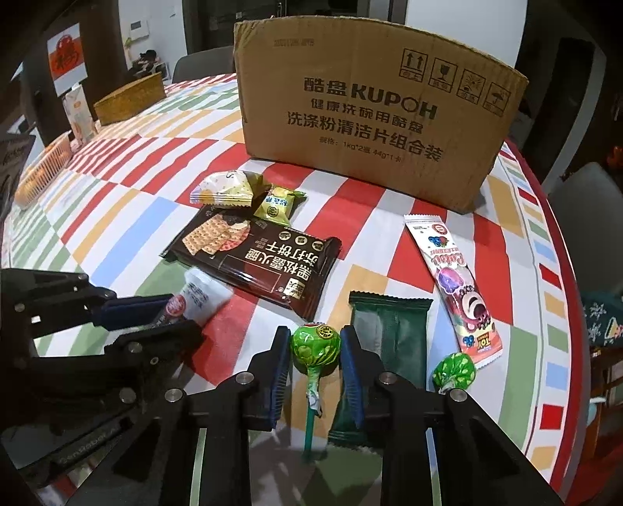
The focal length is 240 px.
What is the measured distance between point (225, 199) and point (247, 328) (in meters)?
0.088

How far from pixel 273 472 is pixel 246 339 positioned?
81mm

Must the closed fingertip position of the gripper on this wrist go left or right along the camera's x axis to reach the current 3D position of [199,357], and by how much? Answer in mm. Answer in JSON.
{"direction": "left", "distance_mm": 71}

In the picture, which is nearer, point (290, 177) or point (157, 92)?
point (290, 177)

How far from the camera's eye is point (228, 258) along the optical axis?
0.481 feet

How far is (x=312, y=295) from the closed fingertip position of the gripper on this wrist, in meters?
0.024

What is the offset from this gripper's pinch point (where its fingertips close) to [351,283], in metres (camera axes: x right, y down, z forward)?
(0.023, -0.027, 0.028)

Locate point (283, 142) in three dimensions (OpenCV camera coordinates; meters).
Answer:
(-0.030, -0.119, 0.204)

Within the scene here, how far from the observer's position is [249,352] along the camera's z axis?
0.130 metres

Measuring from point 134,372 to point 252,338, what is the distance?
7.3 cm

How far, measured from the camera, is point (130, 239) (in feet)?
0.571

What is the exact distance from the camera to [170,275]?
6.12 inches

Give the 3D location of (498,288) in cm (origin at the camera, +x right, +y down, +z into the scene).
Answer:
(15.2, 1.7, 15.6)

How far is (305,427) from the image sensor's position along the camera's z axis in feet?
0.354

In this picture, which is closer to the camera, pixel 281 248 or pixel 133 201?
pixel 281 248

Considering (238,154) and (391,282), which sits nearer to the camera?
(391,282)

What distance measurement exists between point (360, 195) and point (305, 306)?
0.393ft

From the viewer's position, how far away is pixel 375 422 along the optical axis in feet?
0.210

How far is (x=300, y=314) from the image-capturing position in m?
0.134

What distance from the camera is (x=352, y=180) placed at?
0.706 ft

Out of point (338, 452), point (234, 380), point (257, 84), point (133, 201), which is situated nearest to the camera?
point (234, 380)

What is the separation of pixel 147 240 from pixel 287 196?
13.0 centimetres

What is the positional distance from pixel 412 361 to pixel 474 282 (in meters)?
0.079

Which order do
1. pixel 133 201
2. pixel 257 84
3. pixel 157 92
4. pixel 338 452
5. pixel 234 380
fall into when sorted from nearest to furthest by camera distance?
1. pixel 234 380
2. pixel 338 452
3. pixel 257 84
4. pixel 133 201
5. pixel 157 92

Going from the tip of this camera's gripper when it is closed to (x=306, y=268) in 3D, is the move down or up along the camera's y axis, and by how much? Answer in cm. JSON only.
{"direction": "up", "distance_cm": 3.6}

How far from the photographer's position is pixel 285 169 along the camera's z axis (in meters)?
0.222

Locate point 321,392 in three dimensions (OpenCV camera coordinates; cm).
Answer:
(0.3, 6.8, 11.9)
